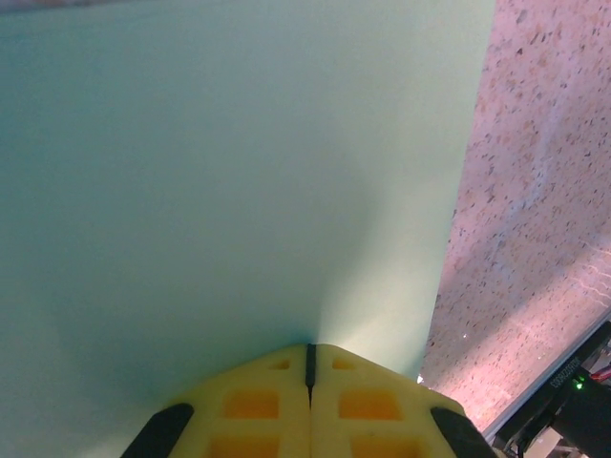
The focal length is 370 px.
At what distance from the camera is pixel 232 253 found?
62mm

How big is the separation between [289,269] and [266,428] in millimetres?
28

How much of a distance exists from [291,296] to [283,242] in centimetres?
1.4

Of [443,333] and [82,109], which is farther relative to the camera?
[443,333]

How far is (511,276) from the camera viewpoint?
0.16 meters

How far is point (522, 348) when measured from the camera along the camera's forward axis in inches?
9.05

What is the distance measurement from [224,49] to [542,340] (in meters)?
0.28

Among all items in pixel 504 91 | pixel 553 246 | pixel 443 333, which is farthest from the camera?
pixel 553 246

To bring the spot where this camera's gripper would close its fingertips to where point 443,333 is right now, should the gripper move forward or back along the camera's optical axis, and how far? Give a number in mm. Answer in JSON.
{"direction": "forward", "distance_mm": 48}

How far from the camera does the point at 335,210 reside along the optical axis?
7.2 cm

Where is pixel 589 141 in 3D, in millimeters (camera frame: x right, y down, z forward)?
(108, -33, 140)

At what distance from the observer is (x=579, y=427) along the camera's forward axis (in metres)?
0.33

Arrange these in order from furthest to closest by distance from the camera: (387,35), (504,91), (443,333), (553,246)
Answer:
1. (553,246)
2. (443,333)
3. (504,91)
4. (387,35)

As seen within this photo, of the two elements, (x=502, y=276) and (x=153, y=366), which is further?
(x=502, y=276)

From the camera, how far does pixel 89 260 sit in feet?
0.16

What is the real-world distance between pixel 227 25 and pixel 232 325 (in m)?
0.05

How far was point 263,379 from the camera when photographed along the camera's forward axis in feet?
0.23

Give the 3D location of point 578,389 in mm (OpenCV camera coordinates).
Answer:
(252, 149, 340)

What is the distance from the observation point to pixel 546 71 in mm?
100

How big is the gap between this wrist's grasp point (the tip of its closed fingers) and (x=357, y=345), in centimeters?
1.6

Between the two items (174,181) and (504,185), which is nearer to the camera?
(174,181)

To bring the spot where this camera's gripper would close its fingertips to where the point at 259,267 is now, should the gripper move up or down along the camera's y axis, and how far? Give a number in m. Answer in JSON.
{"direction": "up", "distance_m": 0.027}

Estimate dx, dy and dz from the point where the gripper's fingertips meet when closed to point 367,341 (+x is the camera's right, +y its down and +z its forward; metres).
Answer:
(0.016, -0.003, 0.010)

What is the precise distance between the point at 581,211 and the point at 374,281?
142 millimetres

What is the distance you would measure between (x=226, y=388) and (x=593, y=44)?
0.14 metres

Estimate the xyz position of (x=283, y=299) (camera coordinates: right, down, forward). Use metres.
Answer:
(-0.004, 0.014, 0.075)

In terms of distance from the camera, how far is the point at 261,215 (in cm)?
6.2
